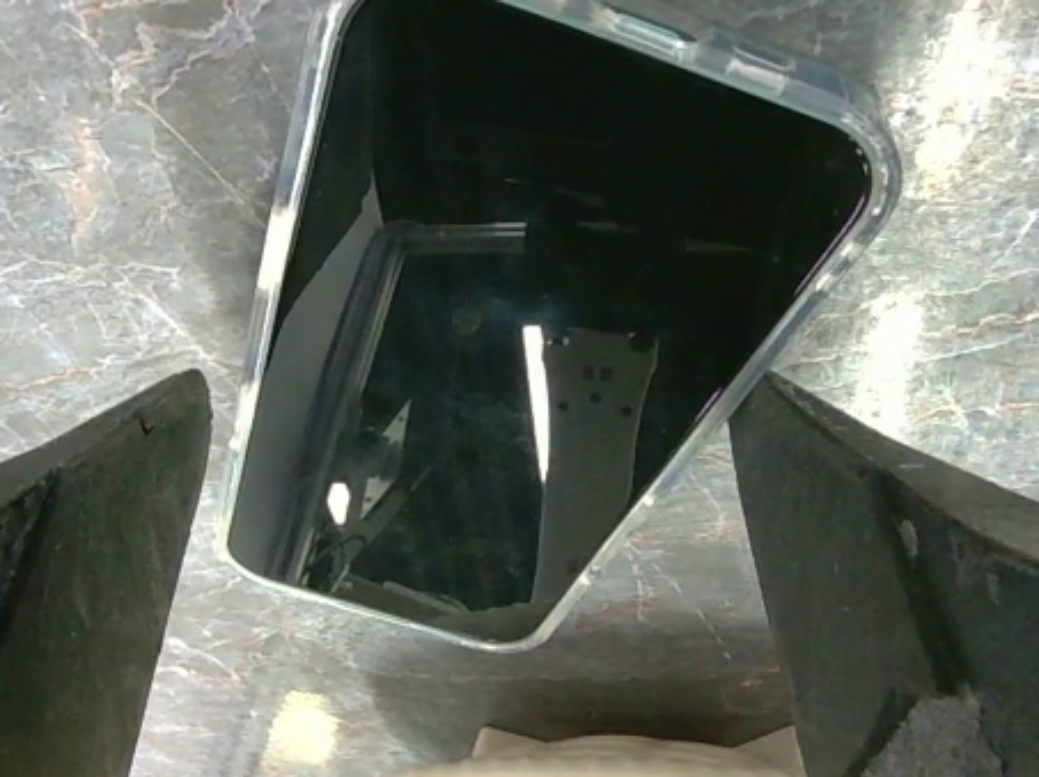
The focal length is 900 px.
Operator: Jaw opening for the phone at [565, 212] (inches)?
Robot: Roughly 3.0 inches.
